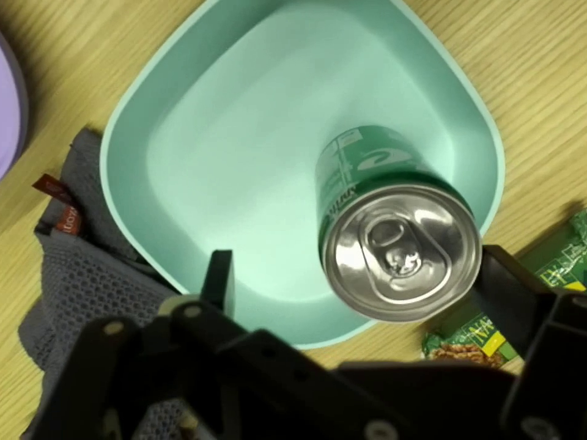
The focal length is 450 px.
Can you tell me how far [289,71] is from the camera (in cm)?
23.6

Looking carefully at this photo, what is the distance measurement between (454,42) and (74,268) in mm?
242

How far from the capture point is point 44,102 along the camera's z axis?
0.808 feet

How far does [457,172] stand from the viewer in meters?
0.253

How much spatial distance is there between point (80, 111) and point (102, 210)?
5.8 centimetres

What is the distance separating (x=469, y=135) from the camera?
0.775ft

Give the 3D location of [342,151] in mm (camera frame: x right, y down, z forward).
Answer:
(22, -32, 206)

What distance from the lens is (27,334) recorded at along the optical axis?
28.9cm

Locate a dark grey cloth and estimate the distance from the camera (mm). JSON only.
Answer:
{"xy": [91, 269], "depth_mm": 255}

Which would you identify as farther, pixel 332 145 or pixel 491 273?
pixel 332 145

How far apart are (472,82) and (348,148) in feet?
0.289

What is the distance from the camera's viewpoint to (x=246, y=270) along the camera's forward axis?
11.09 inches

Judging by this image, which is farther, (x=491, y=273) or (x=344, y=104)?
(x=344, y=104)

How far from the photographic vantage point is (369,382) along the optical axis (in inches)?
3.54

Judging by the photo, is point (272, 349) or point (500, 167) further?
point (500, 167)

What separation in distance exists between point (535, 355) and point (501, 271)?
0.059 m

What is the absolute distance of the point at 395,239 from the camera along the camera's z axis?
0.155 m

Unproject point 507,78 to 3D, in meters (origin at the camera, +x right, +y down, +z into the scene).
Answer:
(0.112, -0.074, 0.239)
